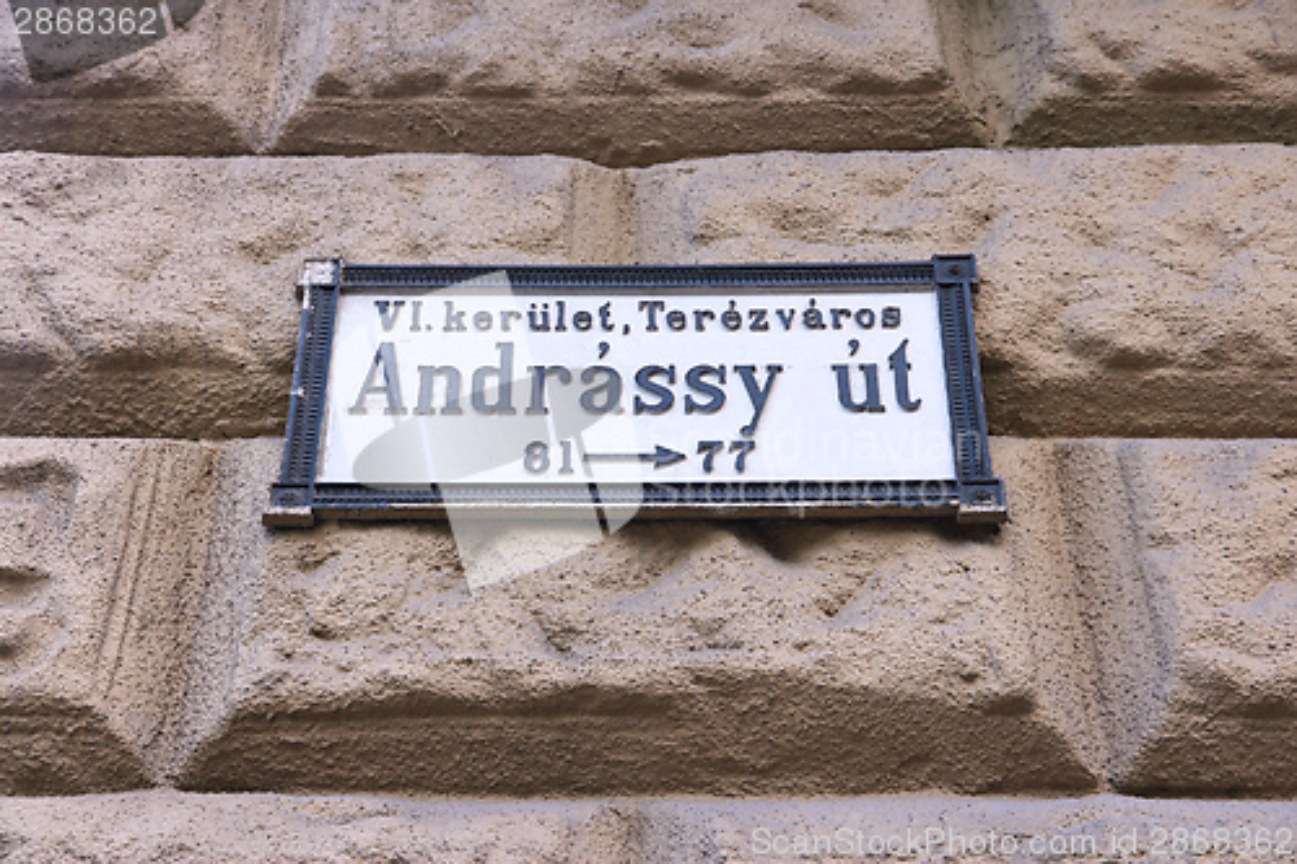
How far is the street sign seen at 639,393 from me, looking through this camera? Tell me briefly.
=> Along the camera's viewing axis, the street sign seen at 639,393 is 220.1 centimetres out.
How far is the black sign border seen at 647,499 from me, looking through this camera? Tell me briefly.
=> Along the camera's viewing axis, the black sign border seen at 647,499 is 214.0 centimetres out.
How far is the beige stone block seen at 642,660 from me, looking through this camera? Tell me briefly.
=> Along the camera's viewing axis, the beige stone block seen at 642,660 is 206.2 centimetres out.
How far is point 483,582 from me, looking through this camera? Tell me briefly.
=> Along the camera's viewing axis, point 483,582 is 211.9 centimetres out.
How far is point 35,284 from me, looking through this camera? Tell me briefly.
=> Along the camera's viewing axis, point 35,284 is 229.5 centimetres out.
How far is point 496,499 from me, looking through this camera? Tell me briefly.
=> Along the camera's viewing axis, point 496,499 is 213.7 centimetres out.
